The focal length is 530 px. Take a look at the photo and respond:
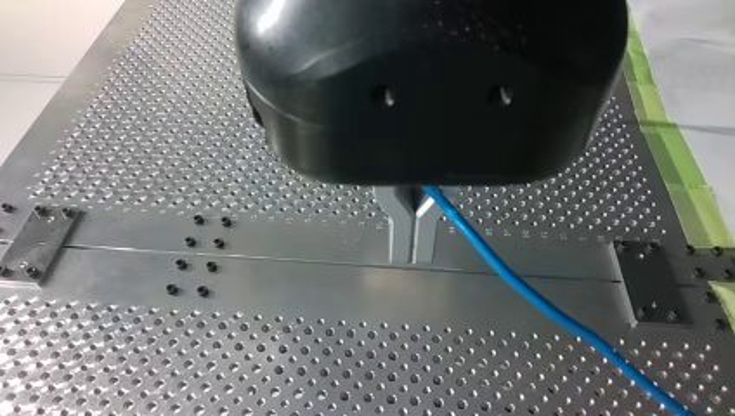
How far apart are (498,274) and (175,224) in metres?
0.346

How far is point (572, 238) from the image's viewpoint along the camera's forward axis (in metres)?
0.571

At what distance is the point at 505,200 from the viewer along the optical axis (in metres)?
0.606

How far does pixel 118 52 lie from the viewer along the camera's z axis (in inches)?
30.86

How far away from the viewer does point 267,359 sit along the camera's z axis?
0.473 meters

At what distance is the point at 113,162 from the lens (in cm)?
63.2

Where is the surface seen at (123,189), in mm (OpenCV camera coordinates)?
(-284, -39, 603)

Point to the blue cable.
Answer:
(529,293)

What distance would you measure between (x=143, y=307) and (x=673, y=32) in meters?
0.892

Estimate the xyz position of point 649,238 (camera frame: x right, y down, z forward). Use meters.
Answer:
(0.299, 0.015, 0.573)

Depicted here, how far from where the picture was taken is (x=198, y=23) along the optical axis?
2.764ft

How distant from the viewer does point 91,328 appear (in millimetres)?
488

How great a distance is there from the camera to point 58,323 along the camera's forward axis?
19.35 inches

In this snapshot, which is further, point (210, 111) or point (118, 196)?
point (210, 111)

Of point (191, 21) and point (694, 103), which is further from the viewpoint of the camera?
point (191, 21)

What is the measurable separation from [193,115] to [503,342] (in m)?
0.482

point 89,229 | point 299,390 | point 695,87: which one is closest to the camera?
point 299,390

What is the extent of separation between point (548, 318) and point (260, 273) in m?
0.286
